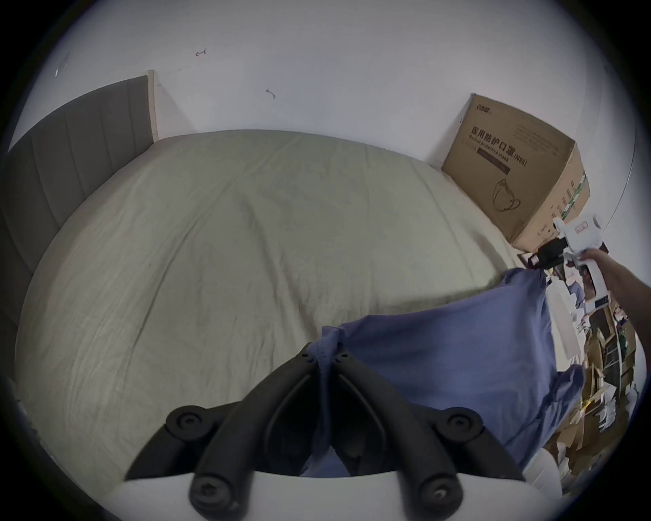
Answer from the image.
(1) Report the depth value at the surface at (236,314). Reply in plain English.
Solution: Estimated at 185 millimetres.
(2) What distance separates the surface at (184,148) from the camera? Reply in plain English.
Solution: Somewhere near 474 millimetres.
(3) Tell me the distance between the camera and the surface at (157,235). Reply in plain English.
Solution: About 225 millimetres.
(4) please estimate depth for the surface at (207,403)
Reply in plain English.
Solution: Around 122 millimetres.
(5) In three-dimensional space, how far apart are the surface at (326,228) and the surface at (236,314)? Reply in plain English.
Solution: ~184 millimetres
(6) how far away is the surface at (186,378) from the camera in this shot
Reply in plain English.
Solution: Somewhere near 130 millimetres.
